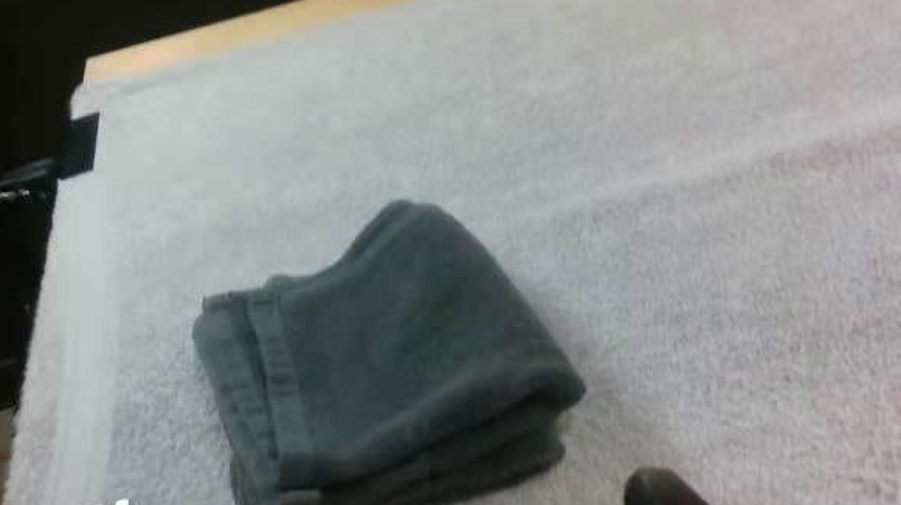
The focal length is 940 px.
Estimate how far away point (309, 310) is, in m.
0.467
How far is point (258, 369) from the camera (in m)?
0.437
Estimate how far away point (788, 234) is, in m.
0.472
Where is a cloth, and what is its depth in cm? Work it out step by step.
Location: (371, 378)
Edges: (220, 415), (535, 316)
Size in the image = √((535 - 220)² + (415 - 316)²) = 330 px
True size ≈ 14.6 cm
Distance from the camera = focal length · true size / size in the image = 940 · 14.6 / 330 = 41.6 cm
